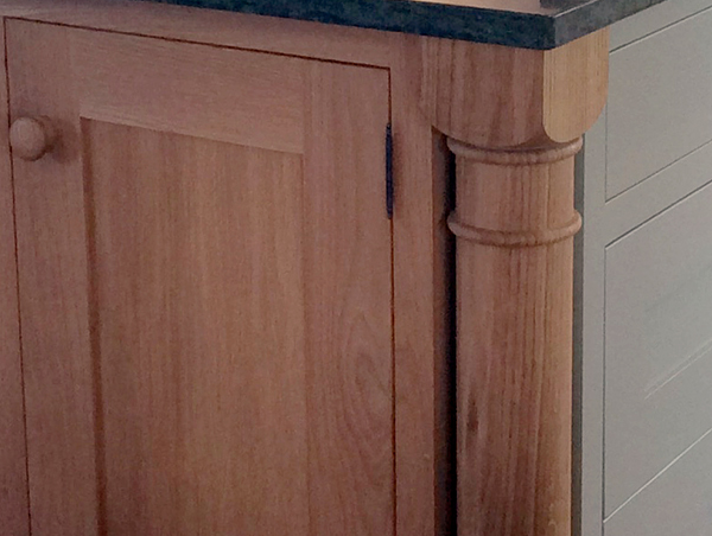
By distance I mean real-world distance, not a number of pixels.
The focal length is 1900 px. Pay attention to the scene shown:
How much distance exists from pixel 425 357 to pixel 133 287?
0.29 metres

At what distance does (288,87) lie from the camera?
147 cm

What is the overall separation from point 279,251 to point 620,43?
31 cm

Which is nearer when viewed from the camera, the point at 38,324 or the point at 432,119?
the point at 432,119

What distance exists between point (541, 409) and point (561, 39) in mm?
288

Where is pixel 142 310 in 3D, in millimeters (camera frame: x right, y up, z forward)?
(-180, -36, 1613)

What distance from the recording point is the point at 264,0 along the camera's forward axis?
1.42 m

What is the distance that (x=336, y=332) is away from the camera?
151cm

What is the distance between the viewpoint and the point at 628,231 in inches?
60.0

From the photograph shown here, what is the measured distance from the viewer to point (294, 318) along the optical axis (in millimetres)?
1534

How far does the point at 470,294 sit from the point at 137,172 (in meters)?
0.33

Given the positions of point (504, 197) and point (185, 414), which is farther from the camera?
point (185, 414)

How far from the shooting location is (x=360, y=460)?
1527 mm

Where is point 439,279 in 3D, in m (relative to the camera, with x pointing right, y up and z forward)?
(0.06, -0.01, 1.44)

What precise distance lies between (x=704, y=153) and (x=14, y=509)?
700 mm

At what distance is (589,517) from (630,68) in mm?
361

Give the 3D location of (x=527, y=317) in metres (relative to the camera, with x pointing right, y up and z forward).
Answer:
(0.13, -0.04, 1.40)

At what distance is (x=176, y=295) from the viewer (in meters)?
1.59

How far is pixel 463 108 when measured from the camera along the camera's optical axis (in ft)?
4.45

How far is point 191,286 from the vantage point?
1578mm
